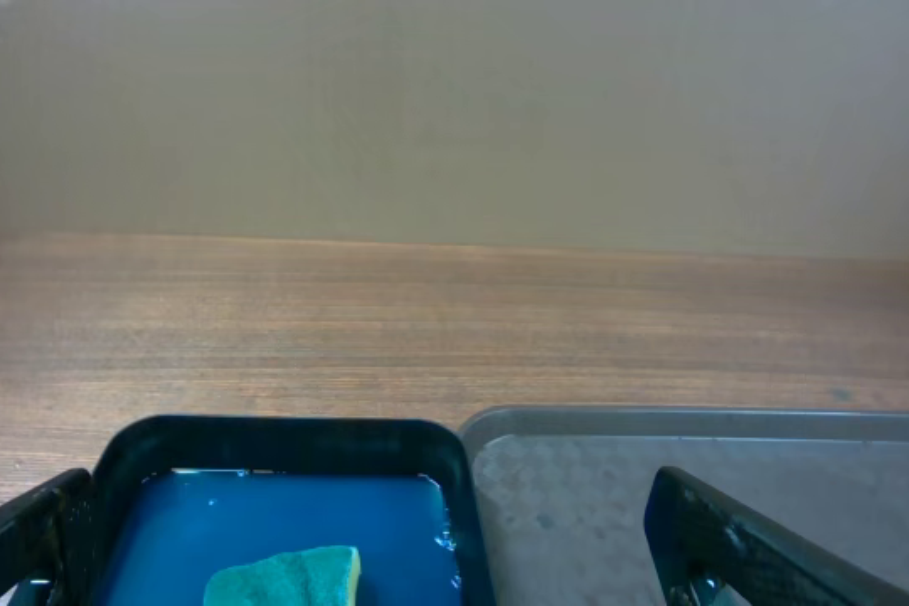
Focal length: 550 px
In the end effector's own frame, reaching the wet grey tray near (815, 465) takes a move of 27.4 cm right, 16.6 cm down and 18.8 cm forward.
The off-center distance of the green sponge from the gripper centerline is 2.7 cm left.
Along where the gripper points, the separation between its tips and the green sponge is 8.5 cm.
